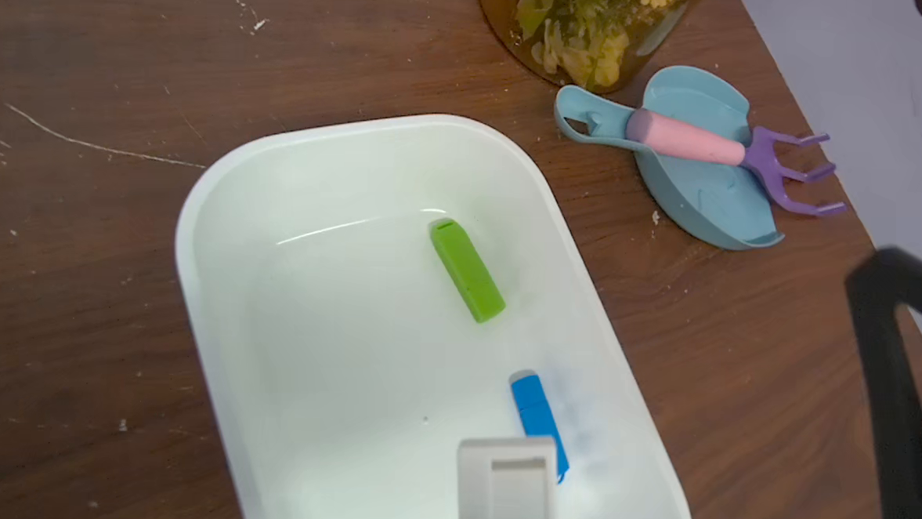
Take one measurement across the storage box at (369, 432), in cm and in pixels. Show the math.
True span ~ 16.3 cm
Opposite edges: (231, 471), (627, 362)
Span in pixels = sqrt((627 - 231)**2 + (471 - 362)**2) = 411 px
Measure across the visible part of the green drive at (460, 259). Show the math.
True span ~ 5.9 cm
Opposite edges: (439, 221), (494, 317)
Span in pixels = sqrt((494 - 439)**2 + (317 - 221)**2) = 111 px
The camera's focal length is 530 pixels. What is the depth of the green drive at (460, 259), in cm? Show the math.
Distance = focal length * true span / span in pixels = 530 * 5.9 / 111 = 28.2 cm
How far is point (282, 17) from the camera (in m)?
0.320
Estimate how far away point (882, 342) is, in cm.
14.8
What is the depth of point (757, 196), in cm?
43.4
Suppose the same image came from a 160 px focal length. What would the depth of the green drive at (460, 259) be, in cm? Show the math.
Distance = focal length * true span / span in pixels = 160 * 5.9 / 111 = 8.5 cm
